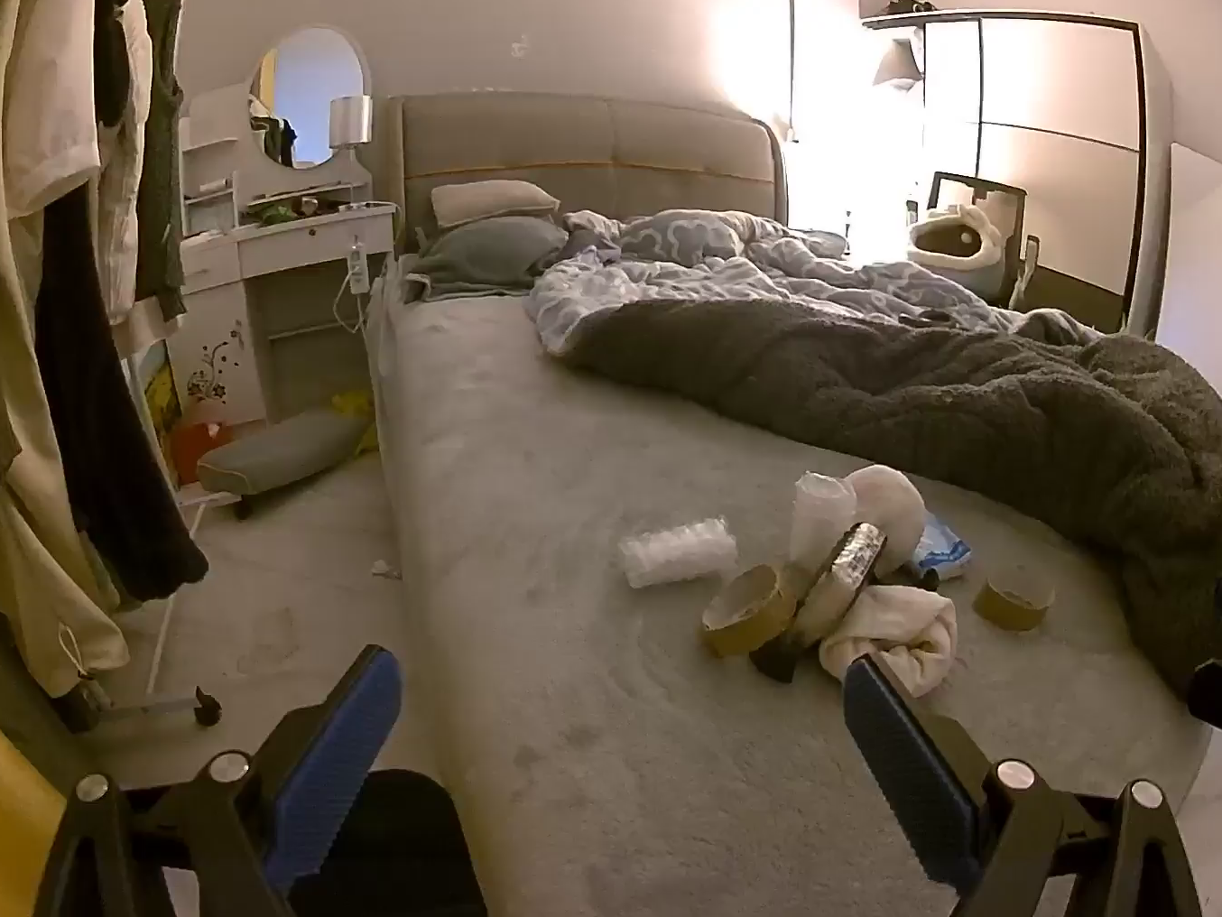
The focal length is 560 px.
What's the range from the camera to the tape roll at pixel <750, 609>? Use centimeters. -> About 26.6 centimeters from the camera.
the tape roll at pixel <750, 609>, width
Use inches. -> I'd put it at 1.9 inches.
